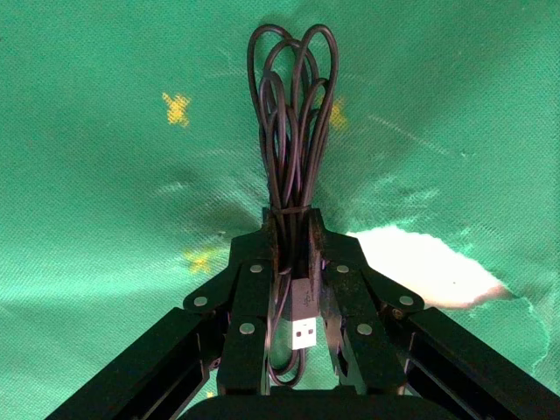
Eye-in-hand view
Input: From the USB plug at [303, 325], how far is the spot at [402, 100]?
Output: ~4.1 in
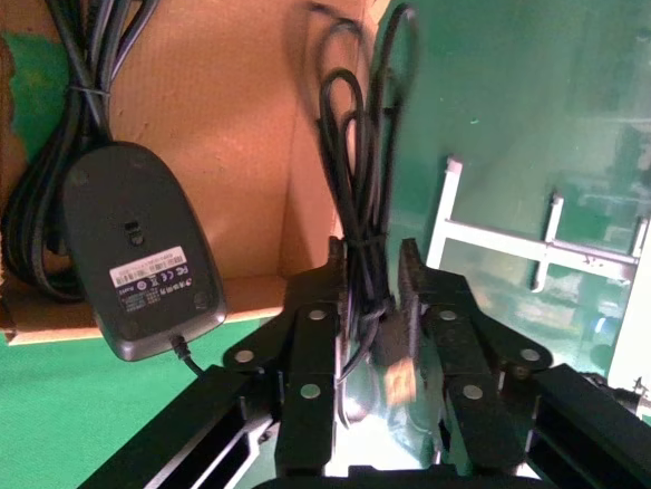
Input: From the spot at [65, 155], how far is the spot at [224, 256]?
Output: ~4.6 in
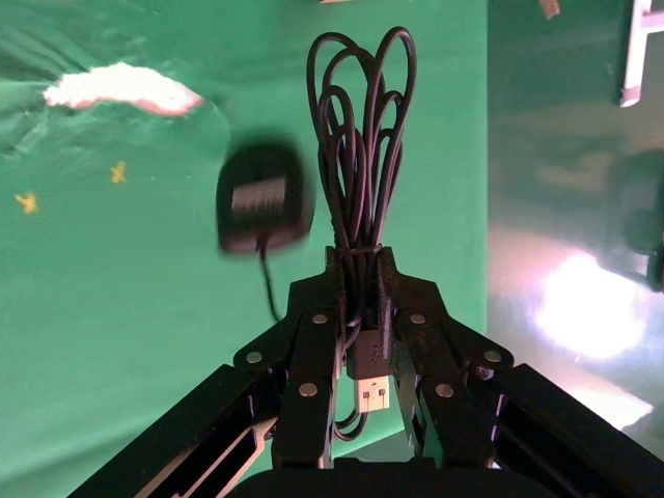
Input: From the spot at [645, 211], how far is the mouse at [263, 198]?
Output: ~20.3 in
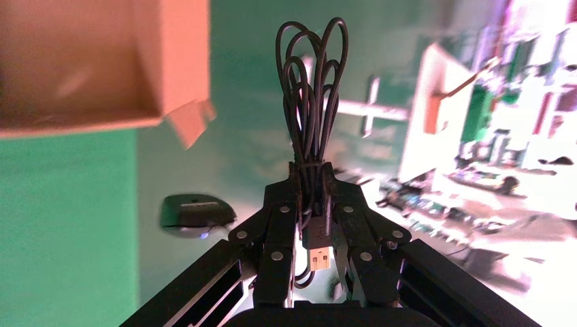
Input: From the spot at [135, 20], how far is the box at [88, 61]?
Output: ~2.6 in
